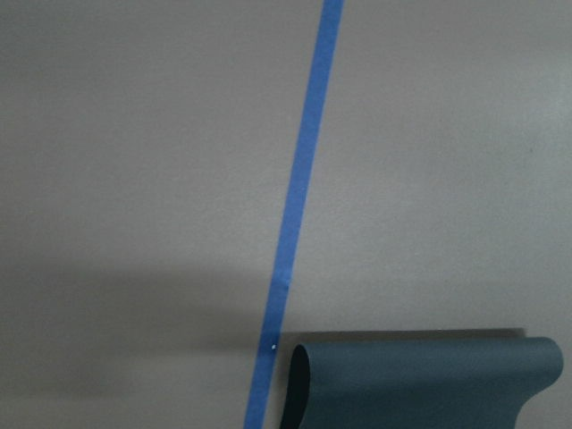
How far does the camera sit from point x=276, y=194? Answer: 20.6 centimeters.
Can you measure point x=439, y=162 to point x=153, y=47? Answer: 16.1 centimeters.
what's the real distance point x=276, y=194 to point x=225, y=70 Answer: 6.3 centimeters.
Camera-wise, point x=439, y=162 or point x=225, y=70, which is closer? Answer: Point x=225, y=70.
Does point x=531, y=104 lie beyond 10 centimeters of the camera? Answer: Yes.
Check whether the distance from the camera to point x=180, y=351 is below 9 centimeters. Answer: No.
How big is the depth gap between point x=321, y=239 and point x=153, y=47? Answer: 4.2 centimeters.
